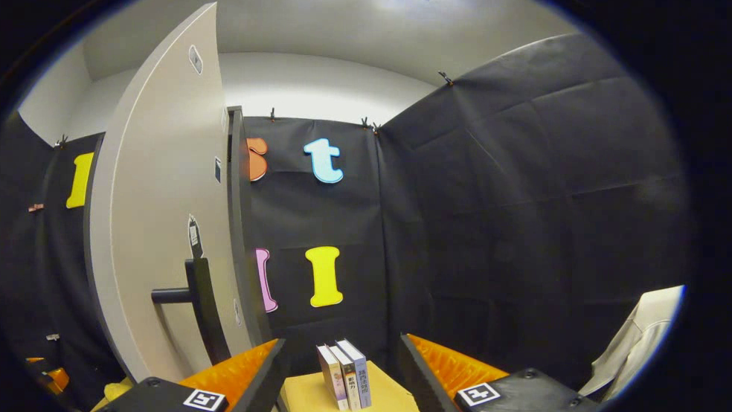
Is the surface at 329,390 located more distant from the camera compared to the surface at 441,133? Yes or no?
no

Is the surface at 236,305 located more distant from the camera compared to the surface at 404,89? Yes or no?
no

Is the surface at 298,361 located more distant from the camera compared to the surface at 395,155? Yes or no?
no

Please determine how far apart the surface at 329,390 and the surface at 395,155 are. In centimetres, please.
114.0 cm

What is the distance between the camera and the surface at 400,300? In centimetres, please.
98.7 cm

How far apart are the surface at 236,305 and the surface at 441,133 in real space, point to point? In centimetres, please.
89.4 cm

Roughly how far is the surface at 404,89 from the surface at 400,300 in the actual scene? In centimetres, please.
180.2 cm

